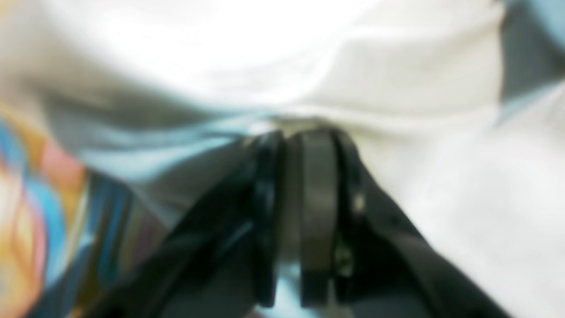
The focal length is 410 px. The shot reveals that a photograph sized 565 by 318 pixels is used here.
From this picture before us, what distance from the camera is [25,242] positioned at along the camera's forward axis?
112mm

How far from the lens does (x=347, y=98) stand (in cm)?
12.7

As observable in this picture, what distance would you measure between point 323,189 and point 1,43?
0.089 metres

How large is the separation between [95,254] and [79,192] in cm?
1.8

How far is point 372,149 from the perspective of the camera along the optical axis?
132mm

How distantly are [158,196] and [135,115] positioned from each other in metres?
0.023

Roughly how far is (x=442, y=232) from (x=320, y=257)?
0.070m

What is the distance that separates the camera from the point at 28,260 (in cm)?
11.2

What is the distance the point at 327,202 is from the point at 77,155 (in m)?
0.070

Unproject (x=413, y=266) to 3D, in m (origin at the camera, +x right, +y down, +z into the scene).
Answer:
(0.023, 0.019, 0.070)

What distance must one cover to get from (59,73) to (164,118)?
28 mm

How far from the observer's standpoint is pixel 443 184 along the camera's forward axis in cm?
14.3

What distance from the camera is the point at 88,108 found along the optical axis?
4.27 inches

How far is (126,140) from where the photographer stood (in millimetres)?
110

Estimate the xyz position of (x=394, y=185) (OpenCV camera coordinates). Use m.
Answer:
(0.038, 0.009, 0.136)

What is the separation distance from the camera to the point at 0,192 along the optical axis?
4.34 inches

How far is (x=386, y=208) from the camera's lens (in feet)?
0.293

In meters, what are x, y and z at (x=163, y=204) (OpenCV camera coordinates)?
(-0.033, 0.013, 0.114)
